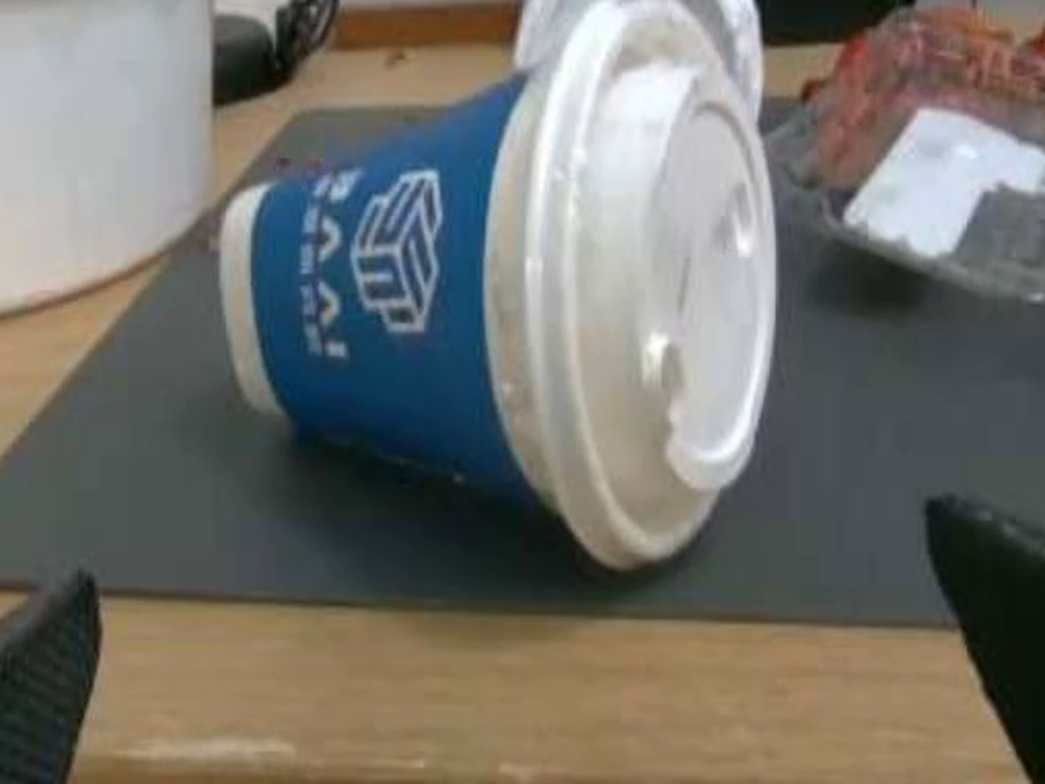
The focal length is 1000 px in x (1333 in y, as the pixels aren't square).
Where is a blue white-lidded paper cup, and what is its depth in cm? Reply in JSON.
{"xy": [517, 299], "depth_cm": 18.8}
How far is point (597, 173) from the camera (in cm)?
18.8
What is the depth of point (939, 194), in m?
0.341
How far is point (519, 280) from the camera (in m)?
0.186
